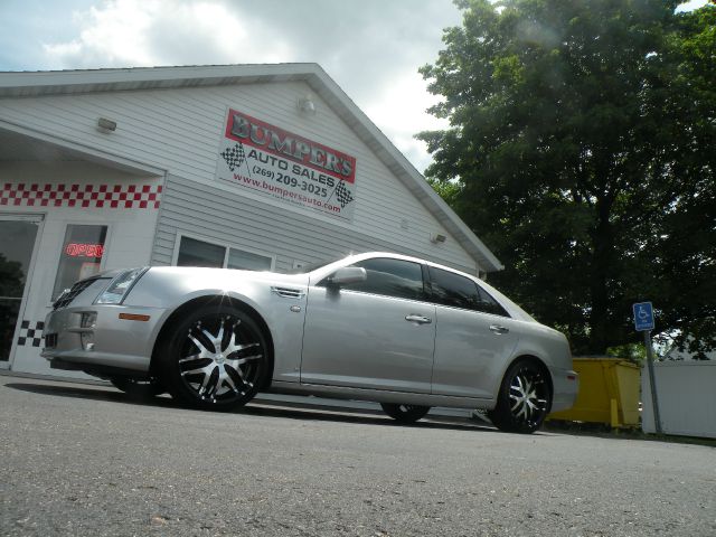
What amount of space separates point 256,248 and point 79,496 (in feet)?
30.7

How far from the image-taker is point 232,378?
4.79 metres

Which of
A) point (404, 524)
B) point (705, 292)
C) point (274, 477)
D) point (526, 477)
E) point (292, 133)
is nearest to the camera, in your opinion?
point (404, 524)

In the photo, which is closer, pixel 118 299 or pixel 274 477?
pixel 274 477

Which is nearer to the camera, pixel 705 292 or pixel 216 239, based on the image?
pixel 216 239

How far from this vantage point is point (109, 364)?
4.60 meters

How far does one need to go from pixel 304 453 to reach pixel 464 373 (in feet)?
11.5

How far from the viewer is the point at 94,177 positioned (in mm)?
9828

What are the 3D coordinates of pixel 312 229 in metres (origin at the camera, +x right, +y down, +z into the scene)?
(-0.82, -0.70, 11.66)

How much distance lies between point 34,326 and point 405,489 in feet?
28.8

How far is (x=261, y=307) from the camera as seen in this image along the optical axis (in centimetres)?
496

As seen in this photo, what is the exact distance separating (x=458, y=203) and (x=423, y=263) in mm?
14603

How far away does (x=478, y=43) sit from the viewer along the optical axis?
72.7 feet

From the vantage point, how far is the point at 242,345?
15.9 ft

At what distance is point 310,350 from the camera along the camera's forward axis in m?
5.15

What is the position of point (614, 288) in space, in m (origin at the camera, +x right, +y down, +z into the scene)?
(7.44, 0.57, 18.72)

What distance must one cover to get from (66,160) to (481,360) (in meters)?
7.21

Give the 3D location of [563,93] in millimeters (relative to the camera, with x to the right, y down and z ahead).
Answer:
(5860, -4998, 18438)

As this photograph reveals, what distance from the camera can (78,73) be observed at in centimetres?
891

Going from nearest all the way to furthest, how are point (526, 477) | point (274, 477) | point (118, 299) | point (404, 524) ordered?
1. point (404, 524)
2. point (274, 477)
3. point (526, 477)
4. point (118, 299)

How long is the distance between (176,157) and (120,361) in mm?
6014

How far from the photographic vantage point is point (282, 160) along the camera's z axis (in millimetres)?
11438
